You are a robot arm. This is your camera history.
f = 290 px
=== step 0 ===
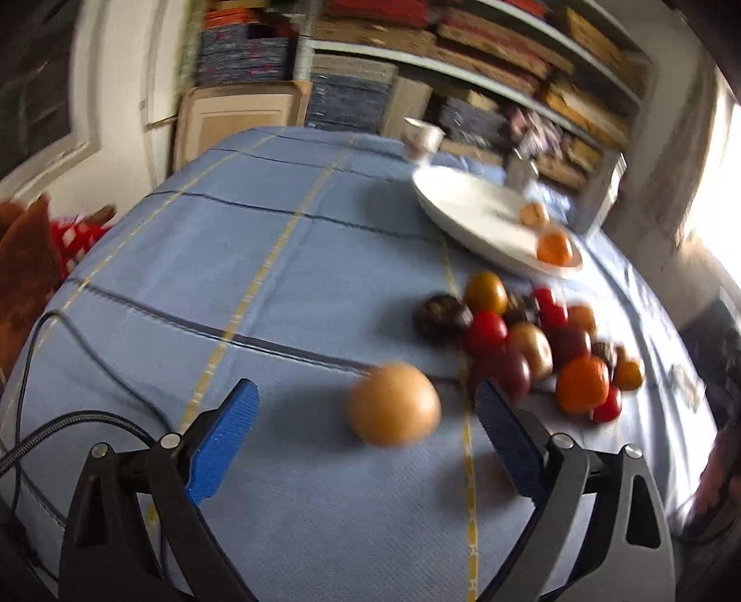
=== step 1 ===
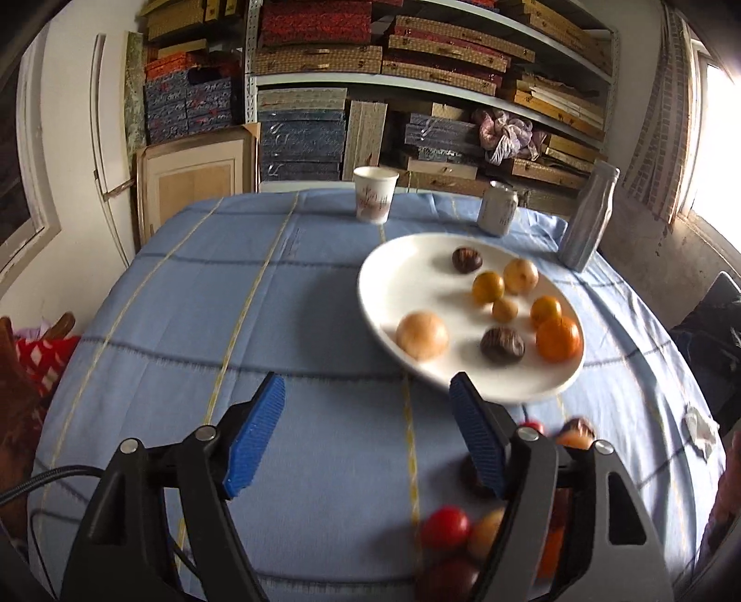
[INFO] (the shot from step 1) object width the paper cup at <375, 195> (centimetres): 6.2
